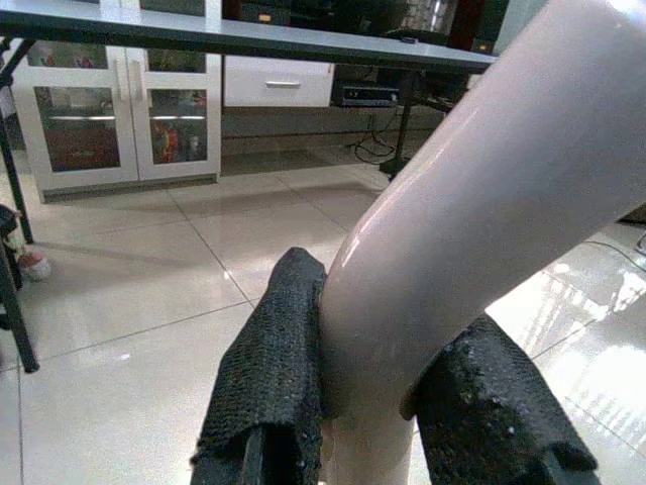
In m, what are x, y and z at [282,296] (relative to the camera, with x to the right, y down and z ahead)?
(-0.007, 0.010, 0.069)

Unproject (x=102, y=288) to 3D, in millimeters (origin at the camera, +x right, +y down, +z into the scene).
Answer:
(-555, 129, 1022)

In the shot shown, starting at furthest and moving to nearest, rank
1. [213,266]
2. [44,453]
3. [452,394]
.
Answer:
[213,266] > [44,453] > [452,394]

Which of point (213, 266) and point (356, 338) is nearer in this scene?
point (356, 338)

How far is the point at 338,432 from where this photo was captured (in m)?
0.07

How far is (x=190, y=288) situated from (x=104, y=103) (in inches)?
31.34

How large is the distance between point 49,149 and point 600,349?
1.78 m

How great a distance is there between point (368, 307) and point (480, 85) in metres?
0.04

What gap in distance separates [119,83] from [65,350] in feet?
3.10

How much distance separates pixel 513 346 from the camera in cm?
6.5

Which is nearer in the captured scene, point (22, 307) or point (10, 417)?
point (10, 417)

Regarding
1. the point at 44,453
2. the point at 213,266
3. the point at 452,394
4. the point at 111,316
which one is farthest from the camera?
the point at 213,266

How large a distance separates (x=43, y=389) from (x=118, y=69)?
1055 mm

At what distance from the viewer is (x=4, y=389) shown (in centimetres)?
77.1

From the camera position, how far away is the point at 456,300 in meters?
0.06

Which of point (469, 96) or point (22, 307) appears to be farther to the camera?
point (22, 307)

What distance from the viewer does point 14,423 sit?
71.9 cm

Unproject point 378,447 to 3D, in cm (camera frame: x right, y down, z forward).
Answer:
(1.1, 4.0, 7.7)

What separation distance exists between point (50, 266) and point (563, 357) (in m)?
1.35

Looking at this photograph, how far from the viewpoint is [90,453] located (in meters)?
0.69

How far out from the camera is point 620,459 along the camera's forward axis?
802mm

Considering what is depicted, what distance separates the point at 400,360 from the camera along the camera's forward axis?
0.06 metres

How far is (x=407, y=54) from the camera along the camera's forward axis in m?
0.98
